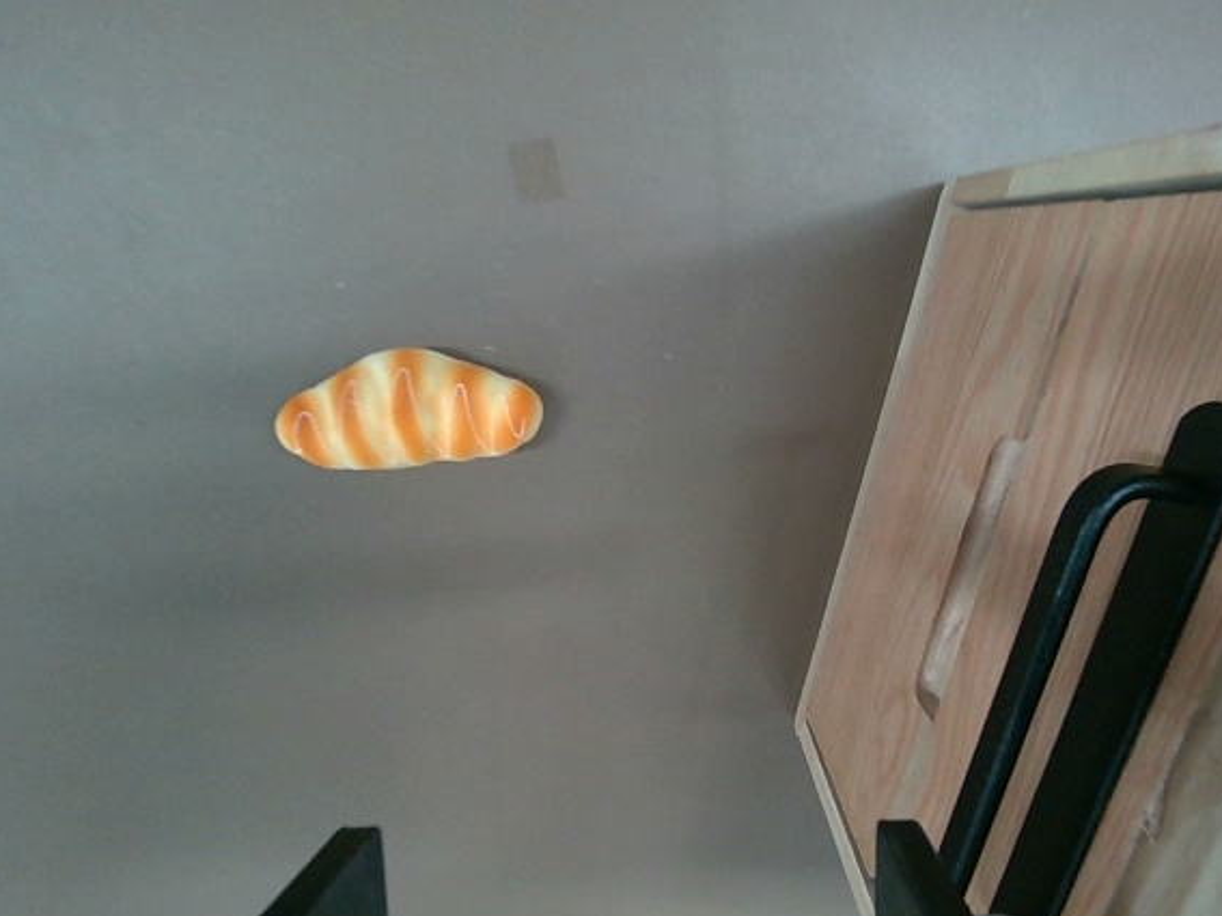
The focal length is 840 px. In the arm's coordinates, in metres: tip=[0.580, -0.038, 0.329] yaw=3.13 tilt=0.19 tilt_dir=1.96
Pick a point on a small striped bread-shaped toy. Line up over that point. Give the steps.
Small striped bread-shaped toy: pixel (406, 408)
Spot straight below the gripper: (617, 425)
Error right in the picture ≈ -0.107 m
Error up in the picture ≈ 0.020 m
Picture right, in the arm's axes = (cos(yaw), sin(yaw)) = (cos(3.13), sin(3.13)) = (-1.000, 0.012)
Picture up, in the arm's axes = (-sin(yaw), cos(yaw)) = (-0.012, -1.000)
Move = error right × picture right + error up × picture up = -0.107 × (-1.000, 0.012) + 0.020 × (-0.012, -1.000) = (0.107, -0.021) m
New position = tip + move = (0.580, -0.038) + (0.107, -0.021) = (0.687, -0.059) m
Distance to move = √(0.107² + (-0.021)²) = 0.109 m
Lined up to begin with (within 0.02 m)? 0.109 ≥ 0.02, so no
